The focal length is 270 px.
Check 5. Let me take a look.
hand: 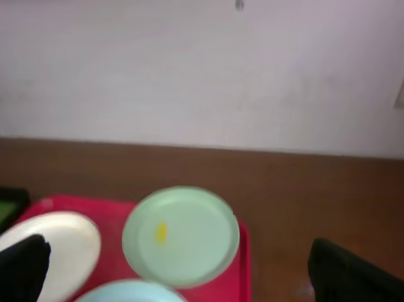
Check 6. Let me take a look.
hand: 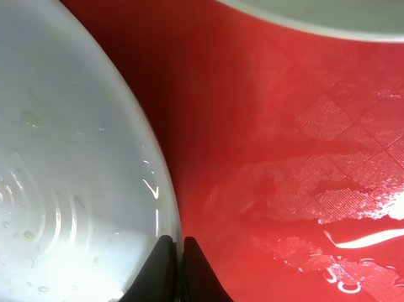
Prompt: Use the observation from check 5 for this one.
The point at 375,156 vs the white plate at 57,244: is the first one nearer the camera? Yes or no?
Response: no

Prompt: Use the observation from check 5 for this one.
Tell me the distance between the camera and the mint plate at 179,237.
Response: 446 mm

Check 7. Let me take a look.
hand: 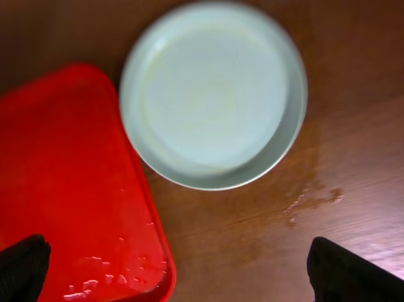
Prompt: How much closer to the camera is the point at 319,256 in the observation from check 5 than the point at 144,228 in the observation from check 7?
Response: 231 mm

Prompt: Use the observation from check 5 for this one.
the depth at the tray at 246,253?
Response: 417 mm

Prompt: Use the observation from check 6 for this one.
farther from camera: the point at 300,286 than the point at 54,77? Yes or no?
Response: yes

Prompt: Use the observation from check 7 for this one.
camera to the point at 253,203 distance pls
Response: 309 mm

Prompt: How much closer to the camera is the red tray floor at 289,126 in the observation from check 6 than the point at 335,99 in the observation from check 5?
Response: 531 mm

